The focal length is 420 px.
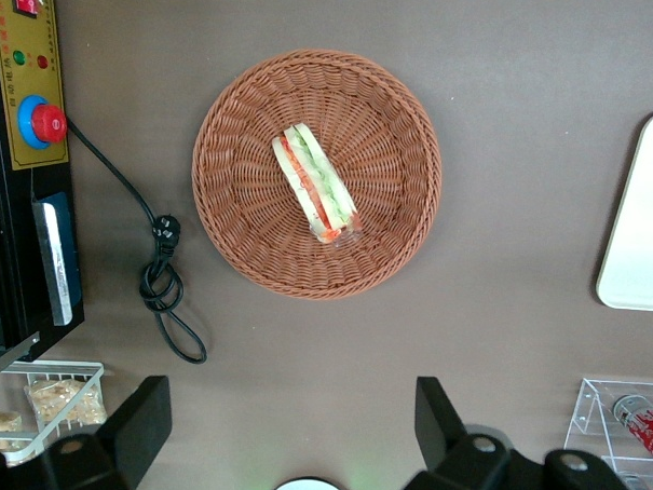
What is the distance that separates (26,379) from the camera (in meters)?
0.64

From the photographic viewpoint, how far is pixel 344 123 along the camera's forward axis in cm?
50.8

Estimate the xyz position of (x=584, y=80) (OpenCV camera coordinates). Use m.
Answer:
(0.310, -0.198, 0.502)

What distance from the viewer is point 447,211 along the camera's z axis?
0.55 meters

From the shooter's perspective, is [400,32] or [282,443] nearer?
[400,32]

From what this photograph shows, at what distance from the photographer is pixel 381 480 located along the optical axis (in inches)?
27.14

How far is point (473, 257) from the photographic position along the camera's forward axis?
57.1 cm

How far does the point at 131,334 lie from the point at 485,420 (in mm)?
559

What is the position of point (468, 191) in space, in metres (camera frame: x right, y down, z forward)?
(0.186, -0.069, 0.545)

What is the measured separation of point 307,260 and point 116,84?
32.5 centimetres

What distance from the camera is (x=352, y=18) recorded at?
49.1 centimetres

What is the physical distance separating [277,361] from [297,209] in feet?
0.78

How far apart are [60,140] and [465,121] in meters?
0.50

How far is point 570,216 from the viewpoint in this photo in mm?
551

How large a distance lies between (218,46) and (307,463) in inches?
24.92

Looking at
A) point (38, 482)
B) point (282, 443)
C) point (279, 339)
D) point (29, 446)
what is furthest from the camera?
point (282, 443)

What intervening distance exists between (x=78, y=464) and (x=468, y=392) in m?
0.63

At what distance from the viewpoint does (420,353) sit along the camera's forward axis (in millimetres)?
617

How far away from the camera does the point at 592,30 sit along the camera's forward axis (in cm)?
48.6

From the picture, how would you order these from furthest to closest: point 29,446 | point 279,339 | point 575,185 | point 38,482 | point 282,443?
point 282,443 → point 279,339 → point 575,185 → point 29,446 → point 38,482

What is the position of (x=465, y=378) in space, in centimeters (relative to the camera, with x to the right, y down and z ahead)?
(21.0, 20.1, 62.7)

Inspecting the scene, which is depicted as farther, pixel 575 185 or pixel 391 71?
pixel 575 185

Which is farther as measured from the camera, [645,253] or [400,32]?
[645,253]
